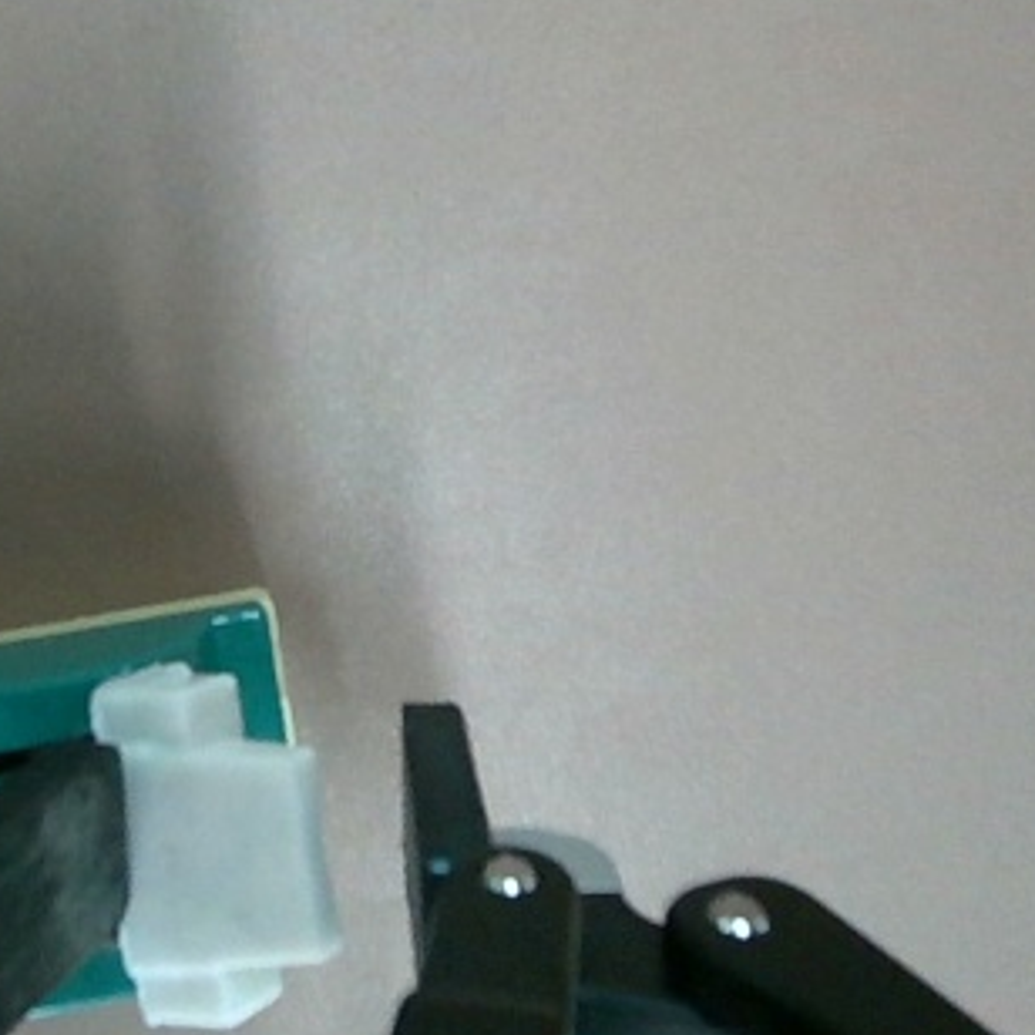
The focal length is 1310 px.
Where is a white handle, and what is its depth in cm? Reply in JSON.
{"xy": [230, 885], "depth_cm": 14.5}
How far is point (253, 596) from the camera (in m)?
0.205
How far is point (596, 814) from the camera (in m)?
0.214
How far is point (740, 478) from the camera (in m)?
0.222
